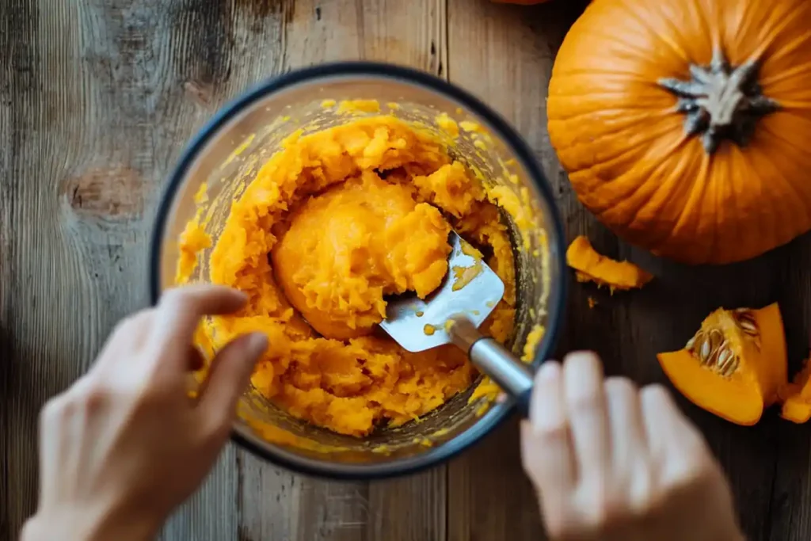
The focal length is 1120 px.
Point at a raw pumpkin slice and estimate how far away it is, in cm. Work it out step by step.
Pixel: (733, 363)
Edges: (684, 394), (782, 331)
Span in the image = √((782 − 684)² + (394 − 331)²) = 117 px
Physical span ≈ 7.5 cm
Distance = focal length × physical span ÷ span in the image = 1120 × 7.5 ÷ 117 = 71.8 cm
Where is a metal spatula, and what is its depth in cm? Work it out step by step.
Pixel: (462, 321)
Edges: (434, 292), (530, 393)
Span in the image = √((530 − 434)² + (393 − 292)²) = 139 px
Physical span ≈ 8.6 cm
Distance = focal length × physical span ÷ span in the image = 1120 × 8.6 ÷ 139 = 69.3 cm
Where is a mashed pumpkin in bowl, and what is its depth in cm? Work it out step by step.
Pixel: (356, 260)
Edges: (252, 377), (485, 143)
Span in the image = √((485 − 252)² + (377 − 143)²) = 330 px
Physical span ≈ 20.7 cm
Distance = focal length × physical span ÷ span in the image = 1120 × 20.7 ÷ 330 = 70.3 cm
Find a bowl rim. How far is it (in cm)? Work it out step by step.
Pixel: (504, 135)
Edges: (313, 67), (446, 460)
Span in the image = √((446 − 313)² + (460 − 67)²) = 415 px
Physical span ≈ 23.3 cm
Distance = focal length × physical span ÷ span in the image = 1120 × 23.3 ÷ 415 = 62.9 cm
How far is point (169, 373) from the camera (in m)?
0.556
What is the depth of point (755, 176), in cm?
65.5
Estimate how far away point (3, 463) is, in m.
0.736
